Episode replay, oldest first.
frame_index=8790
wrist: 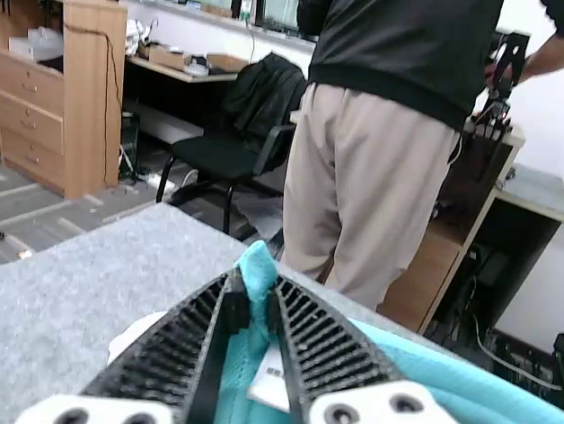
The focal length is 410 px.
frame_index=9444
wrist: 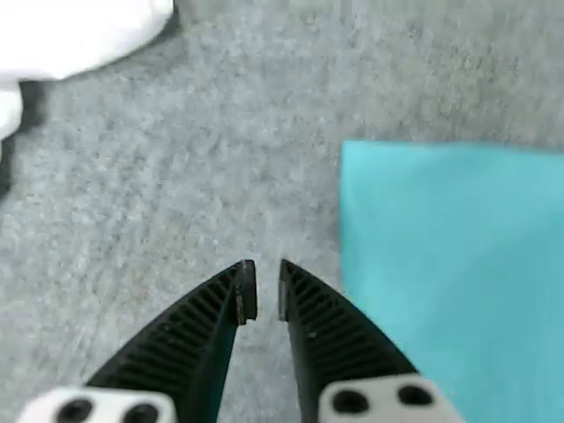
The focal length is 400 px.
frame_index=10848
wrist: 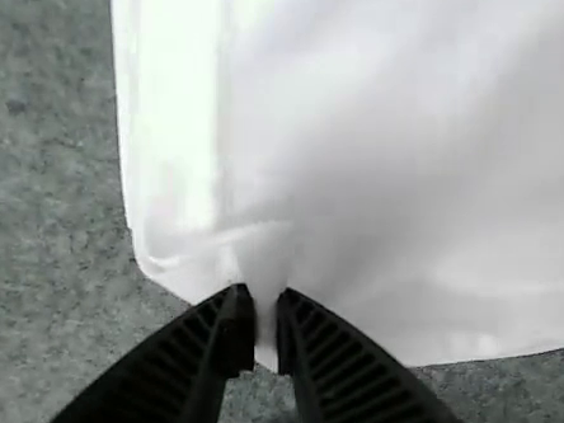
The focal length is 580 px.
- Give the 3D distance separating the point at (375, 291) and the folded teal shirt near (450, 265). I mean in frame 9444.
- 0.04 m
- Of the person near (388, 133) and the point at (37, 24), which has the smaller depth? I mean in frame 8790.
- the person near (388, 133)
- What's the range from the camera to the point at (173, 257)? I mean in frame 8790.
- 0.67 m
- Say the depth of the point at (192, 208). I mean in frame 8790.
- 2.11 m
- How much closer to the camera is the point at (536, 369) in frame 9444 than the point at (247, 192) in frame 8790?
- 2.15 m
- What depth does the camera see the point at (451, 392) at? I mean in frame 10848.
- 0.19 m
